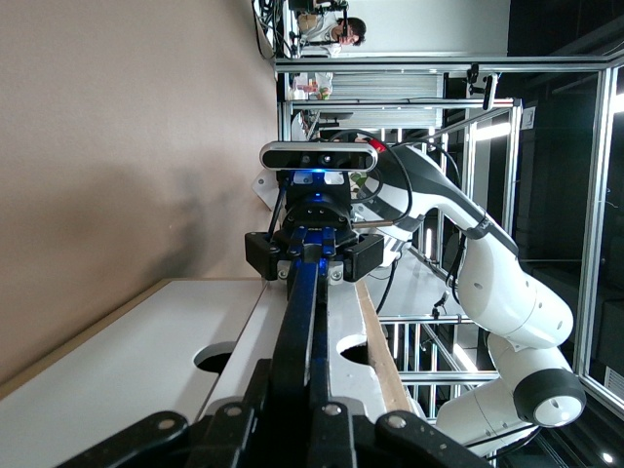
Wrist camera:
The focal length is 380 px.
Prompt: Please report the distance between the lens and the spot at (137, 136). [inches] Answer in JSON.
Response: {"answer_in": 13.4}

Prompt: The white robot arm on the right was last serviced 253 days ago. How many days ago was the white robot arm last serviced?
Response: It was last serviced 253 days ago.

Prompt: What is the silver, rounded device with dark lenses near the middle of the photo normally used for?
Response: Capturing images or depth

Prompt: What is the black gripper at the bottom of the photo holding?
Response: It doesn't appear to be holding anything.

Prompt: What's the range from the camera to the spot at (178, 382), in inches? Answer in JSON.
Response: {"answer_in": 7.7}

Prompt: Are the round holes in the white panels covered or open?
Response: Open

Prompt: Which is more close to camera, the bar near (303, 312) or the spot at (225, 79)? Answer in JSON.
Response: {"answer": "bar near (303, 312)"}

